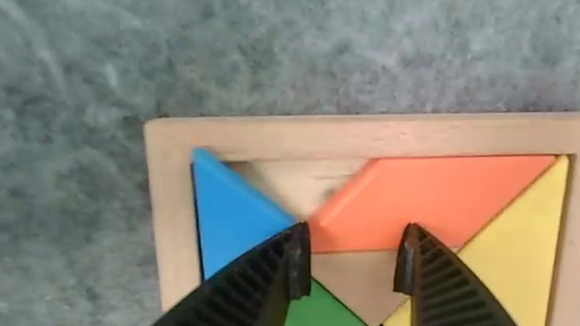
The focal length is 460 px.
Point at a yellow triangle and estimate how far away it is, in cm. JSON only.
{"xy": [517, 247], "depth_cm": 13.1}
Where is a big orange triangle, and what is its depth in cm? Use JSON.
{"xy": [434, 201], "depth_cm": 12.4}
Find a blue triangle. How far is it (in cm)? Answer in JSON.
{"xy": [229, 216], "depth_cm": 11.9}
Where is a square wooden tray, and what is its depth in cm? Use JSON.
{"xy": [372, 136], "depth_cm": 11.7}
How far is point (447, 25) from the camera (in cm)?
11.9
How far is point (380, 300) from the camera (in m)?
0.13
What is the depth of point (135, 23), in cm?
11.1
